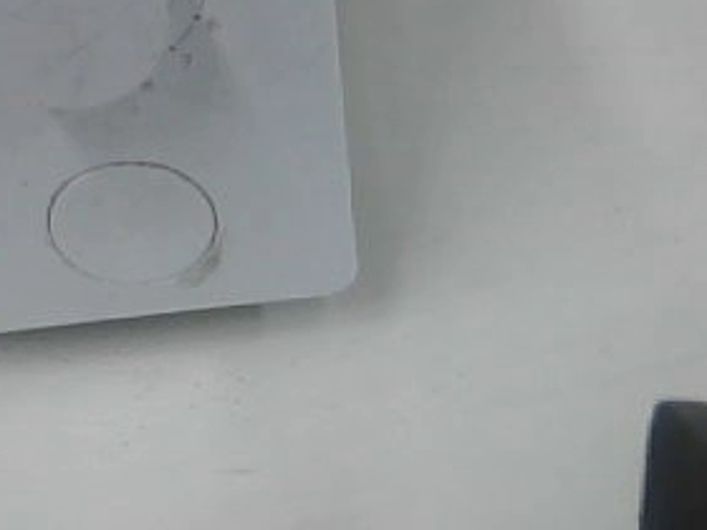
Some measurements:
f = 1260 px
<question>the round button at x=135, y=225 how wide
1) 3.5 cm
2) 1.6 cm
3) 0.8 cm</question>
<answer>1</answer>
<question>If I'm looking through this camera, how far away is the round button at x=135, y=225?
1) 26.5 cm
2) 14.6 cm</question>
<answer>1</answer>
